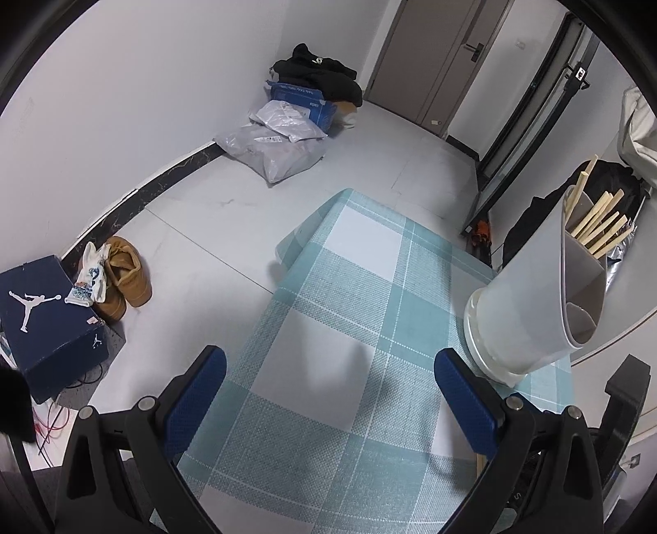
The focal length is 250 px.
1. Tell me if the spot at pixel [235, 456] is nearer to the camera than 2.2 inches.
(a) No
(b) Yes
(a) No
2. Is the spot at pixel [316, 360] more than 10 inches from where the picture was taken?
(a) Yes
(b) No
(b) No
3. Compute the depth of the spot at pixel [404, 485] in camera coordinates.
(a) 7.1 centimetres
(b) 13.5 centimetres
(b) 13.5 centimetres
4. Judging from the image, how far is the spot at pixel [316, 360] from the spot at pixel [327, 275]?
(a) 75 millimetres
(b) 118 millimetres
(a) 75 millimetres
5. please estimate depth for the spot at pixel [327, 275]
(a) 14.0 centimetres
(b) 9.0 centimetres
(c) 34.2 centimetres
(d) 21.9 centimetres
(d) 21.9 centimetres
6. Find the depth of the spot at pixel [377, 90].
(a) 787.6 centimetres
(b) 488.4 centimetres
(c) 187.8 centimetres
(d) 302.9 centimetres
(c) 187.8 centimetres
